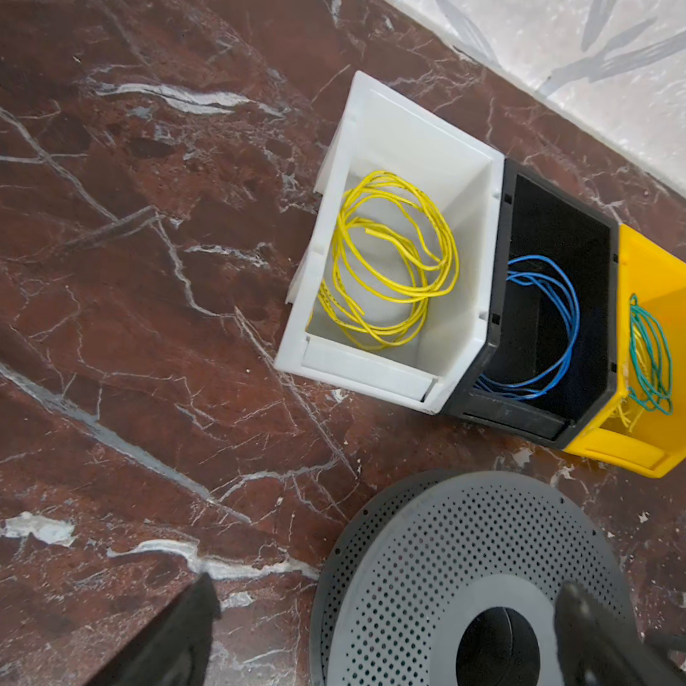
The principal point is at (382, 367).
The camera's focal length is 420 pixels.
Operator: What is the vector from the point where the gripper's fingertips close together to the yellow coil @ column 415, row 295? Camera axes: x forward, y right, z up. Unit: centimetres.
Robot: (19.1, 2.3, 9.8)
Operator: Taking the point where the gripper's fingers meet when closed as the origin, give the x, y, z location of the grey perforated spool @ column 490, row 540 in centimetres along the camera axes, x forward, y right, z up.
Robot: (16.4, 6.8, -4.8)
